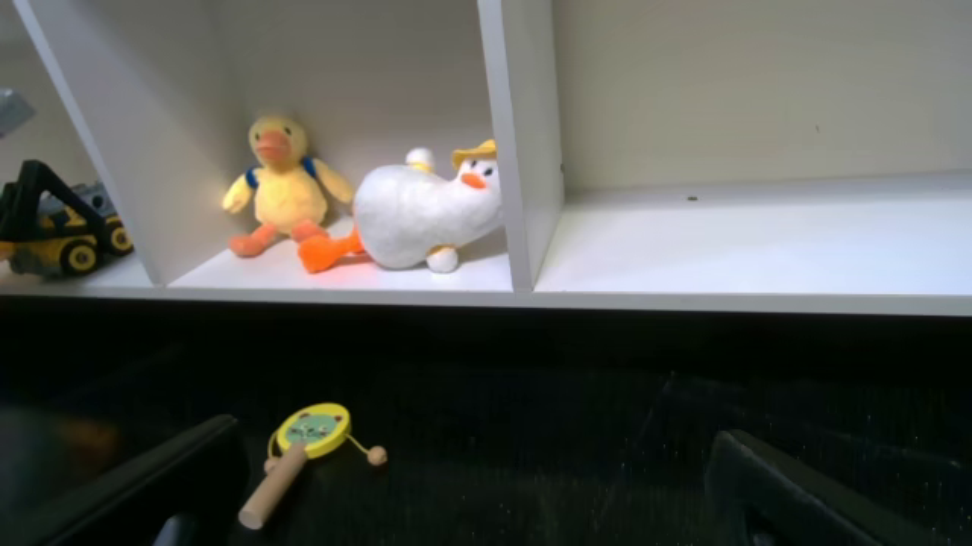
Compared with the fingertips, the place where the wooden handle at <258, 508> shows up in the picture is lower.
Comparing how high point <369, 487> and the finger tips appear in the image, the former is lower.
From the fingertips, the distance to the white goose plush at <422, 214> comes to 26.2 cm.
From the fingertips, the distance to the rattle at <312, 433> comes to 28.3 cm.
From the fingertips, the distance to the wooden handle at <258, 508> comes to 25.2 cm.
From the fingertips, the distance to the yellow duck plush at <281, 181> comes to 42.0 cm.
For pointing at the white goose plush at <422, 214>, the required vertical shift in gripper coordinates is down.
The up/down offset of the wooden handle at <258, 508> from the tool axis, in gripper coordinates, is 18.1 cm down.
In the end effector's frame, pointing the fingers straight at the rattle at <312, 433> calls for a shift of 12.3 cm left and 18.5 cm down.
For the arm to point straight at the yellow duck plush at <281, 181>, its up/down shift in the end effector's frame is 6.4 cm down.
